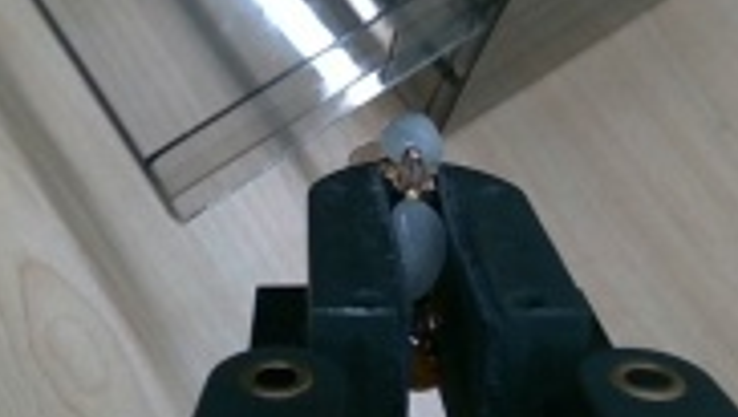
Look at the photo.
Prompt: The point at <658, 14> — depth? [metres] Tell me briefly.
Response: Along the camera's viewing axis, the point at <658, 14> is 0.31 m out.

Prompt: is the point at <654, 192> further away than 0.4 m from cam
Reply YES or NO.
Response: NO.

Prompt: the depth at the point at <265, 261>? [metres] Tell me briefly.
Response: The depth of the point at <265, 261> is 0.27 m.

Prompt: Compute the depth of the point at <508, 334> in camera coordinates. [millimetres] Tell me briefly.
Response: The point at <508, 334> sits 76 mm from the camera.

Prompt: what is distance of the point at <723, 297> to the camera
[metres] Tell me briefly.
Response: The camera sees the point at <723, 297> at a depth of 0.28 m.

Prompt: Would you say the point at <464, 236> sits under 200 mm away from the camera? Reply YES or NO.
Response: YES.

